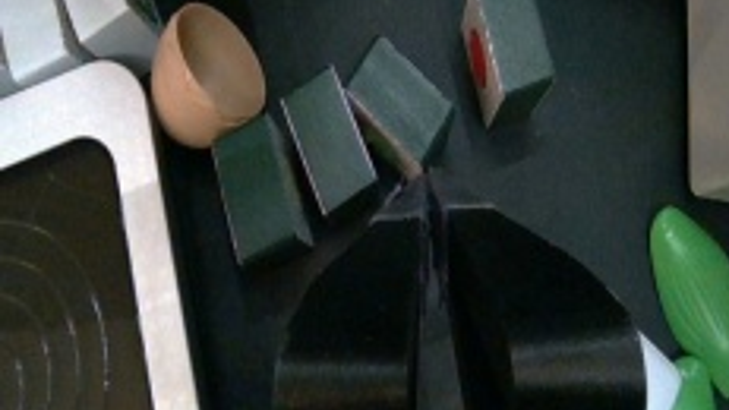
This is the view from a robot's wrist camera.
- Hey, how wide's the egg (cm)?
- Approximately 4.2 cm
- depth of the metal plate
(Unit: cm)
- Approximately 17.0 cm
